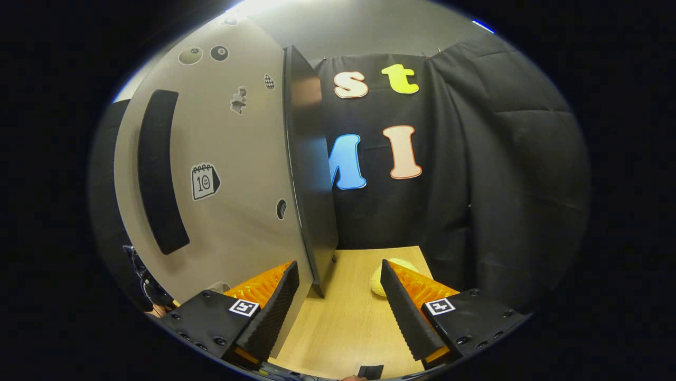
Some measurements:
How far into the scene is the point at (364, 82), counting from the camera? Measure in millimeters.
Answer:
Depth: 746 millimeters.
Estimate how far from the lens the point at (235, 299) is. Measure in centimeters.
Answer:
Depth: 6.7 centimeters.
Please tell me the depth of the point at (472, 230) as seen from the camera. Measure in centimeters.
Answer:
It's 63.0 centimeters away.
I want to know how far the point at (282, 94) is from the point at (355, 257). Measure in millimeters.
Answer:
Looks like 721 millimeters.
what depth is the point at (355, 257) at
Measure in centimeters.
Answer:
That's 70.0 centimeters.
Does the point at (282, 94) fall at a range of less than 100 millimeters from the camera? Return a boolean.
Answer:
False
